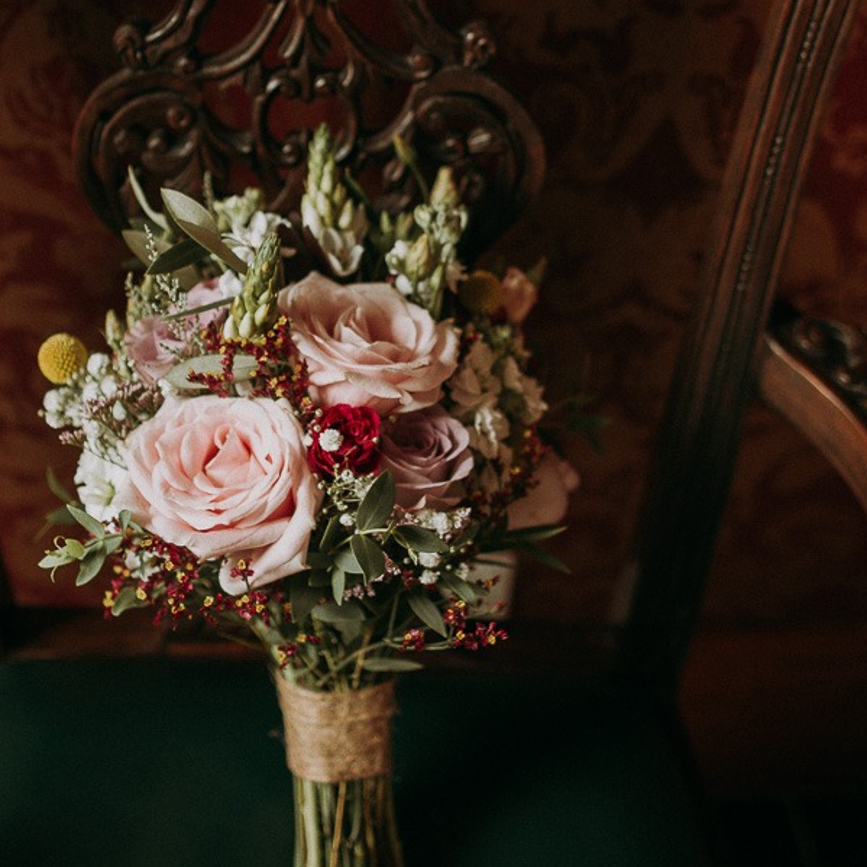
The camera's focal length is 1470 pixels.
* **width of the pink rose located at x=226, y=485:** 3.0 inches
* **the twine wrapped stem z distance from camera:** 26.1 inches
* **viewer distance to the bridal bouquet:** 22.1 inches
